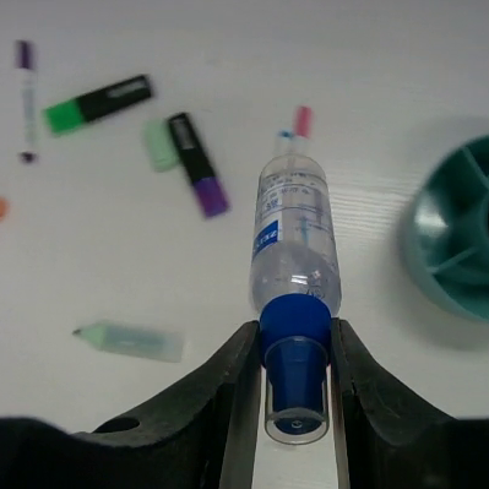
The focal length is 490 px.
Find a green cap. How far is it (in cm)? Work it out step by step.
Pixel: (64, 118)
Opposite edges: (48, 123), (80, 112)
Apparent size = √((80 − 48)² + (123 − 112)²) = 34 px
Actual size ≈ 3.2 cm
Distance from the camera = focal length × actual size ÷ apparent size = 490 × 3.2 ÷ 34 = 46.1 cm
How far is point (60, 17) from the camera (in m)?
0.480
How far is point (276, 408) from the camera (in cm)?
12.6
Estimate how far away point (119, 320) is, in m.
0.450
